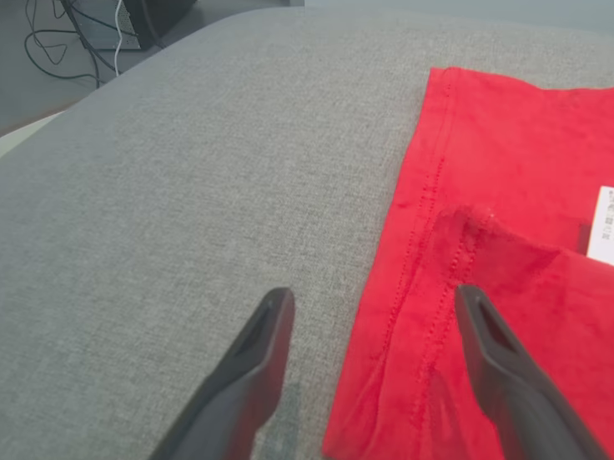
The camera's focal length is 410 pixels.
Prompt: What is the distance between the camera and the spot at pixel (584, 15)? Answer in a sentence.
Response: The scene depth at the spot at pixel (584, 15) is 50.6 cm.

Prompt: What is the distance between the camera and the spot at pixel (493, 157)? Answer in a sentence.
Response: The scene depth at the spot at pixel (493, 157) is 18.3 cm.

Prompt: What is the distance between the camera and the spot at pixel (513, 205)? Answer in a sentence.
Response: The scene depth at the spot at pixel (513, 205) is 16.1 cm.

Prompt: What is the distance between the camera and the spot at pixel (127, 195)? Answer in a sentence.
Response: The scene depth at the spot at pixel (127, 195) is 21.8 cm.

Prompt: What is the distance between the camera and the spot at pixel (499, 90)? Answer in a sentence.
Response: The scene depth at the spot at pixel (499, 90) is 21.4 cm.

Prompt: What is the distance between the camera and the spot at pixel (199, 292)? Answer in a sentence.
Response: The scene depth at the spot at pixel (199, 292) is 16.9 cm.

Prompt: Calculate the distance from the spot at pixel (584, 15) to the spot at pixel (513, 205). Answer in a sentence.
Response: The straight-line distance between the spot at pixel (584, 15) and the spot at pixel (513, 205) is 53.7 cm.

